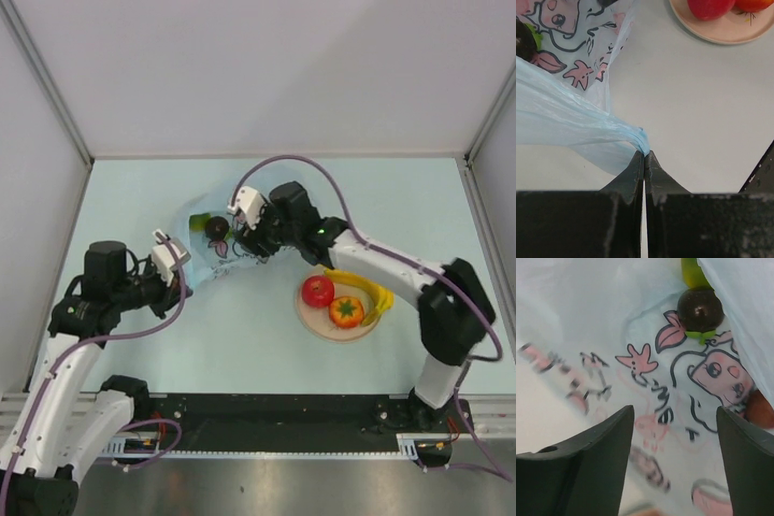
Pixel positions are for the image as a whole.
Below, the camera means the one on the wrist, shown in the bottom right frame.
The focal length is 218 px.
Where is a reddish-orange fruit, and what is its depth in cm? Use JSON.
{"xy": [762, 410], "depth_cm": 31.4}
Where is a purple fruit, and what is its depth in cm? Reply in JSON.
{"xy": [700, 310], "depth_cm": 30.6}
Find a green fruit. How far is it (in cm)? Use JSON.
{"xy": [692, 270], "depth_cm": 31.7}
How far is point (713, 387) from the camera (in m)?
0.329
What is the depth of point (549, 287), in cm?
30.3
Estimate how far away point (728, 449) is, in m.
0.119
